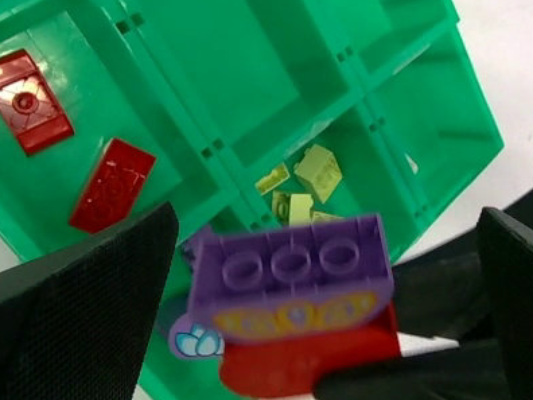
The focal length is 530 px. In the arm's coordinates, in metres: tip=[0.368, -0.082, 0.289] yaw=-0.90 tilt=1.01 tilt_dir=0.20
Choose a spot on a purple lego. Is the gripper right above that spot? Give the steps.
Purple lego: pixel (315, 278)
Where the gripper would land: (119, 165)
Error right in the image ~ 0.008 m
Error up in the image ~ -0.024 m
Image right, in the arm's axes = (cos(yaw), sin(yaw)) = (cos(-0.90), sin(-0.90)) = (0.622, -0.783)
Image up, in the arm's axes = (-sin(yaw), cos(yaw)) = (0.783, 0.622)
Move = error right * image right + error up * image up = 0.008 * (0.622, -0.783) + (-0.024) * (0.783, 0.622) = (-0.014, -0.021) m
Target = tip + move = (0.368, -0.082) + (-0.014, -0.021) = (0.354, -0.103) m
Distance to move = sqrt((-0.014)**2 + (-0.021)**2) = 0.025 m
Lined up (within 0.02 m)? 0.025 >= 0.02, so no
